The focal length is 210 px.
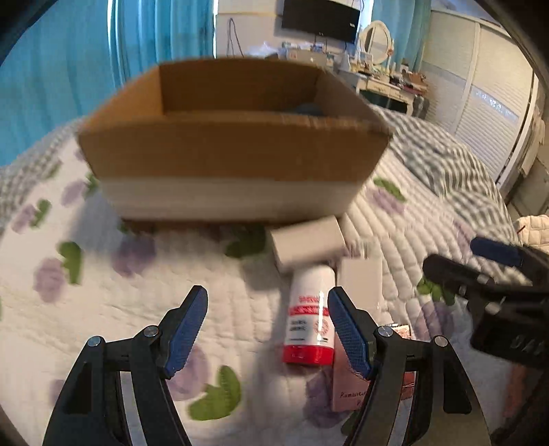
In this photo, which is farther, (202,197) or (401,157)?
(401,157)

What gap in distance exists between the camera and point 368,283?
0.15m

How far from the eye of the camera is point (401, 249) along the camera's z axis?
0.563ft

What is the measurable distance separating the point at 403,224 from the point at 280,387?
0.19 metres

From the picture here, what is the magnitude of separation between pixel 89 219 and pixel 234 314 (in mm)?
181

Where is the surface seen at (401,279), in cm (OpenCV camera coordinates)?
(12.3, 4.0, 16.1)

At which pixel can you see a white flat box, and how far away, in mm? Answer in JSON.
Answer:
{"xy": [360, 281], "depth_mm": 155}

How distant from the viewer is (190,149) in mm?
107

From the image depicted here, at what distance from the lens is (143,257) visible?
16.4 centimetres

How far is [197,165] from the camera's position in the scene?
11.8 centimetres

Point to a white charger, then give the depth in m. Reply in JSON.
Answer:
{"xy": [306, 242], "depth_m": 0.148}

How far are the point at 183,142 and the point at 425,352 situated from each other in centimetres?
15.4

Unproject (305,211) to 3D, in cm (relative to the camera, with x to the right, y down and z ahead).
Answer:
(3.2, -1.9, 17.1)

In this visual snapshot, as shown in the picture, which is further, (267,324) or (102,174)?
(267,324)

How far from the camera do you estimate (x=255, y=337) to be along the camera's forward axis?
14.5 centimetres

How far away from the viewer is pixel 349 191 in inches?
6.18

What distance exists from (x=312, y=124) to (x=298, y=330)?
0.13 metres

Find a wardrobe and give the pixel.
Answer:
(480,102)

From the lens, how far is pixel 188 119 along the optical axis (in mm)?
92

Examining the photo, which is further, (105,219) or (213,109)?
(213,109)

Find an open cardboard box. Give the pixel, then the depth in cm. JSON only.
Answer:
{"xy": [233, 144], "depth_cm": 10.8}
